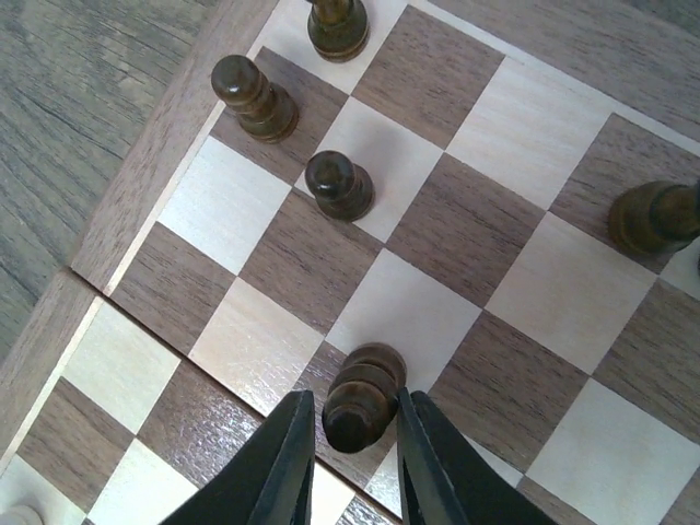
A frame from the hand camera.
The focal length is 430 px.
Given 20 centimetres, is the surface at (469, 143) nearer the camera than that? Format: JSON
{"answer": true}
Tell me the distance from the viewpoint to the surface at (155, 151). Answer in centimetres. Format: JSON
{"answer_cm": 12.8}
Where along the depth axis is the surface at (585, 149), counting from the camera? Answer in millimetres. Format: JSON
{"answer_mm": 108}
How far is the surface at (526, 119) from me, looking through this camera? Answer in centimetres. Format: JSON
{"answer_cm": 11.1}
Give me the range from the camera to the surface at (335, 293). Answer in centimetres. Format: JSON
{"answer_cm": 11.7}
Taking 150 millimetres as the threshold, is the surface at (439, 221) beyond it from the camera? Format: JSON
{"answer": false}
